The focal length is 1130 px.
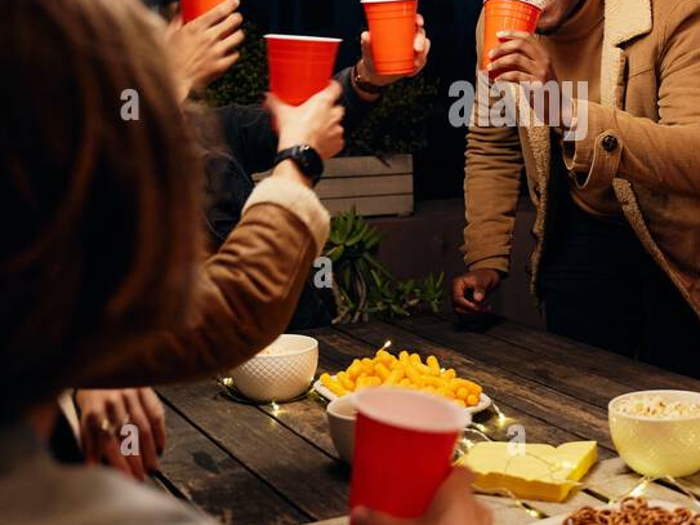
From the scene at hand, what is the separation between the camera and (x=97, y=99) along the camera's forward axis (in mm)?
791

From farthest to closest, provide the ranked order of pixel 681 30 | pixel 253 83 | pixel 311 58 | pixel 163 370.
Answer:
pixel 253 83, pixel 681 30, pixel 311 58, pixel 163 370

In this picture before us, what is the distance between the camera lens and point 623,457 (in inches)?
70.3

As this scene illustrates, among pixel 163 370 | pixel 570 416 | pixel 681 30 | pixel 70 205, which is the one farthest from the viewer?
pixel 681 30

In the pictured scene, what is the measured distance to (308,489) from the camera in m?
1.89

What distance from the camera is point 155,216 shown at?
2.71ft

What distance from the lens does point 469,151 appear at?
337cm

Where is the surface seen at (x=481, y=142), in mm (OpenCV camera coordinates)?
(390, -356, 3332)

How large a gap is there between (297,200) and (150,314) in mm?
602

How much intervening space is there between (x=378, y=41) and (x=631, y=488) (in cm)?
100

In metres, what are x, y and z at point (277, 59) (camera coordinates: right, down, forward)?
(-0.11, -0.31, 1.72)

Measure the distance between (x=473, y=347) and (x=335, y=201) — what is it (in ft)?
6.64

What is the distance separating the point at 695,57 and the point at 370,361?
1.25 meters

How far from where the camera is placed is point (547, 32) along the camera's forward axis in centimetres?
305

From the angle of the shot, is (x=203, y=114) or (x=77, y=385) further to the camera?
(x=203, y=114)

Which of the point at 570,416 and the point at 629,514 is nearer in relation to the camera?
the point at 629,514

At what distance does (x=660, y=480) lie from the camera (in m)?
1.78

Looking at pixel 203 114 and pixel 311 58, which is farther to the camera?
pixel 203 114

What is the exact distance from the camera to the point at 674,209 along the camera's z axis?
2.86m

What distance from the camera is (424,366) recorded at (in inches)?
90.4

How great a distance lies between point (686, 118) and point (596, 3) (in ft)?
1.66

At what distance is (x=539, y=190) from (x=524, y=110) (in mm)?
324

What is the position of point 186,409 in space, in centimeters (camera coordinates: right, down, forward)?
(-32, 29, 240)
